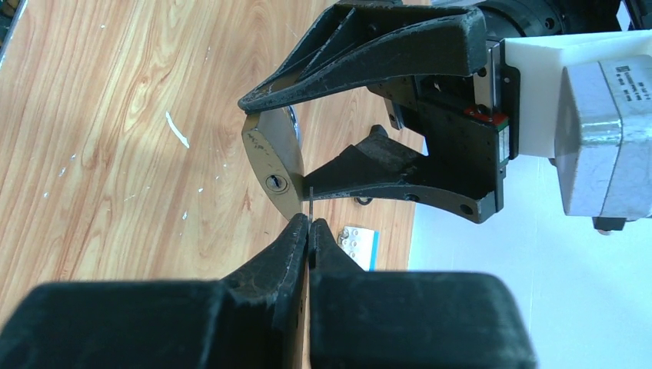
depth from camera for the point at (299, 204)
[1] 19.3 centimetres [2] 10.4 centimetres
[1]
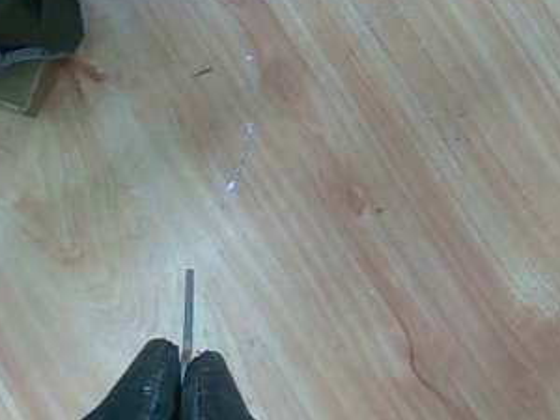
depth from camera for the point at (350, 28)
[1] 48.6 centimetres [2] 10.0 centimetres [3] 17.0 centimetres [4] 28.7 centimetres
[4]
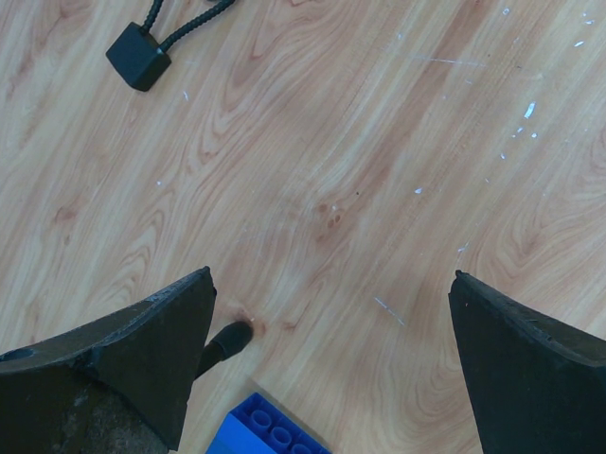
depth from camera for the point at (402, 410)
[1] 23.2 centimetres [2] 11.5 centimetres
[1]
